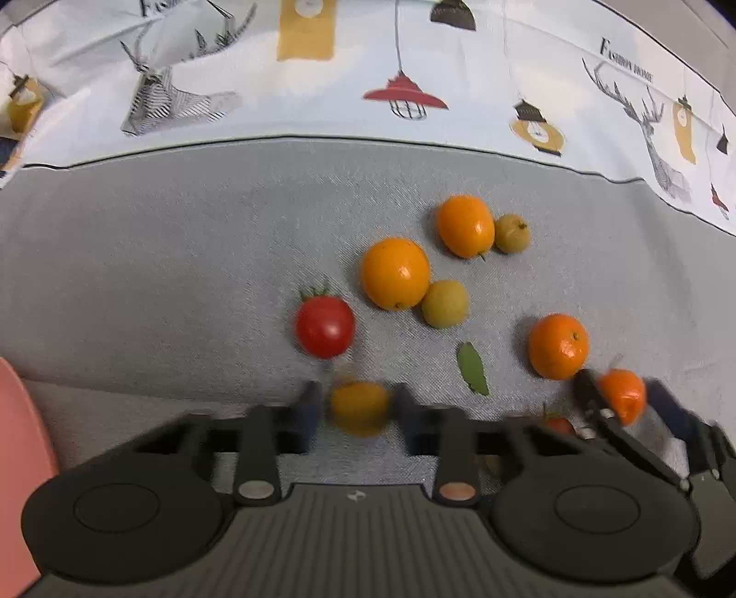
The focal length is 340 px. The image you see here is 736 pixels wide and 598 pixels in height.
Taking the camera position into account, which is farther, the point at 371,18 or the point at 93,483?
the point at 371,18

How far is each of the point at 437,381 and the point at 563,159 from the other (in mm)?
256

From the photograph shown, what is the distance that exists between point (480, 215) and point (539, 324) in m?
0.074

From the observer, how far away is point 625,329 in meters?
0.199

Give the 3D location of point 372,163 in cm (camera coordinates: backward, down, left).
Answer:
(-23.7, -10.6, -1.0)

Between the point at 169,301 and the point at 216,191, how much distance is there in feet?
0.282

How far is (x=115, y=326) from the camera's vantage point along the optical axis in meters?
0.169

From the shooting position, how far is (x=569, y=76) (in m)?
0.309

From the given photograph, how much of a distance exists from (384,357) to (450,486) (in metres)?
0.119

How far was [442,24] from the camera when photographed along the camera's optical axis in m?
0.285

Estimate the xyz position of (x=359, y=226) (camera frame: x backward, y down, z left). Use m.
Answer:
(-0.212, -0.051, 0.000)

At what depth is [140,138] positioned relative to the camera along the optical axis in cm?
23.3

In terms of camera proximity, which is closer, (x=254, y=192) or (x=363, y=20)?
(x=254, y=192)

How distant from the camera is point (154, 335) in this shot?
0.558ft

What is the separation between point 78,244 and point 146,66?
23.6cm

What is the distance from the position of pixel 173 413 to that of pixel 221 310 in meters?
0.063

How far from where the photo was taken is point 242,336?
0.578ft

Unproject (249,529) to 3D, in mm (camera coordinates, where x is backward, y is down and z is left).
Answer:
(-48, 38, 19)

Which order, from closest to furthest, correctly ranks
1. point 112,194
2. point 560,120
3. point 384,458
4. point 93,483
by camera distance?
1. point 93,483
2. point 384,458
3. point 112,194
4. point 560,120

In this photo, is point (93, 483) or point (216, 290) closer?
point (93, 483)

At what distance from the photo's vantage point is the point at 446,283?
182 mm

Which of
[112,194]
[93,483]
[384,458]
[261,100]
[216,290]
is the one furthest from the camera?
[261,100]

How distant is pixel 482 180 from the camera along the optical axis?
0.241 m
